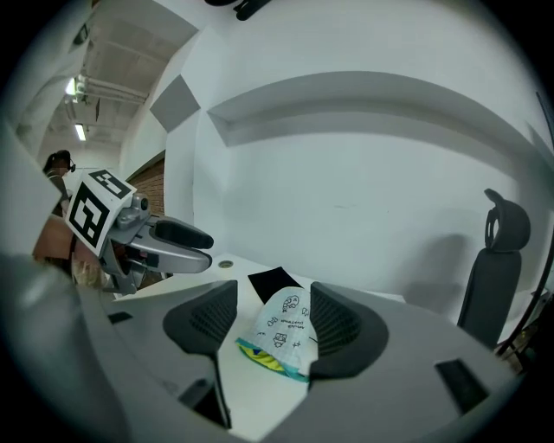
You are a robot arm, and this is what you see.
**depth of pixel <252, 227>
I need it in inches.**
24.7 in

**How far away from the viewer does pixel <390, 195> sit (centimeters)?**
37.7 cm

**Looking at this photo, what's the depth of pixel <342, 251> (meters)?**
0.470 m

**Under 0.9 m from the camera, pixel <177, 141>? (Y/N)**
Y

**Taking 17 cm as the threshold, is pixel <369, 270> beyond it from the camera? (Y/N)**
Y

